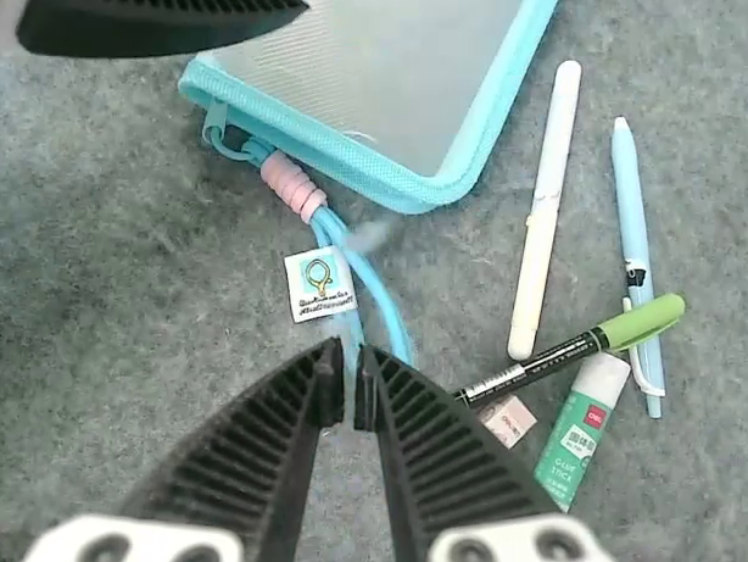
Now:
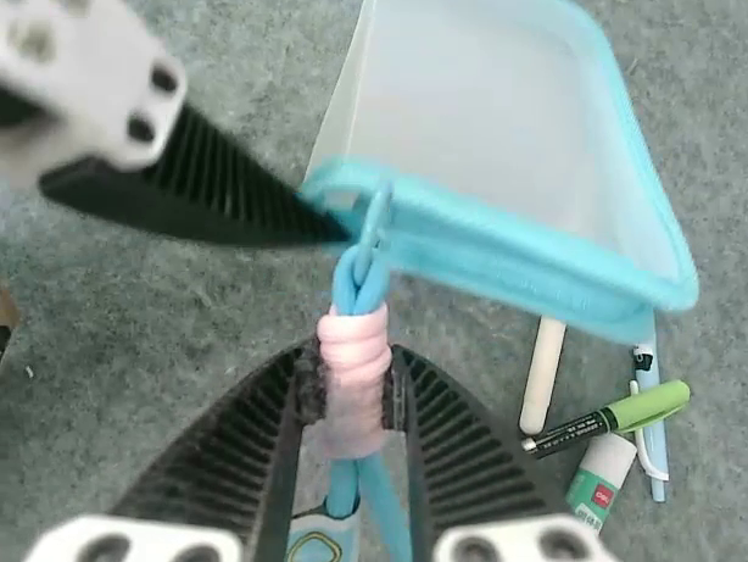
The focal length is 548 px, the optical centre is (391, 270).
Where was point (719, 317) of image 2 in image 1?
[717, 224]
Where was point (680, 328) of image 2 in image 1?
[675, 238]
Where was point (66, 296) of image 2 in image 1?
[22, 254]
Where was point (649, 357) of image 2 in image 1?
[642, 272]
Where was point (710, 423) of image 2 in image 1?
[709, 335]
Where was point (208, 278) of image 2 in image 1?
[170, 223]
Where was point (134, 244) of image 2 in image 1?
[88, 193]
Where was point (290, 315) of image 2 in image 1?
[260, 255]
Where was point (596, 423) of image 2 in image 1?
[586, 344]
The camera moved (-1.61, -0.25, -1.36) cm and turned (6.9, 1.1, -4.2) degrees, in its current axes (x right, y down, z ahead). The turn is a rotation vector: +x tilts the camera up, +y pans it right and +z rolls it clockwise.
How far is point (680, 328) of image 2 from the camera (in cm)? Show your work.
Match in image 1: (675, 238)
Lens distortion: small
Corrected for the turn = (675, 238) rotated by (-6.9, -1.1, 4.2) degrees = (662, 324)
Disparity in x = 662 − 680 = -18 px
Pixels from centre = 662 − 391 = 271 px
Depth = (focal length × move right − pixels from centre × move ahead) ÷ disparity = (548 × (-1.61) − 271 × (-1.36)) ÷ (-18) = (-882.28 − (-368.56)) ÷ (-18) = -513.72 ÷ (-18) = 28.5 cm
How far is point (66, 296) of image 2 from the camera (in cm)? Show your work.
Match in image 1: (22, 254)
Lens distortion: small
Corrected for the turn = (22, 254) rotated by (-6.9, -1.1, 4.2) degrees = (6, 292)
Disparity in x = 6 − 66 = -60 px
Pixels from centre = 6 − 391 = -385 px
Depth = (focal length × move right − pixels from centre × move ahead) ÷ disparity = (548 × (-1.61) − (-385) × (-1.36)) ÷ (-60) = (-882.28 − 523.6) ÷ (-60) = -1405.88 ÷ (-60) = 23.4 cm
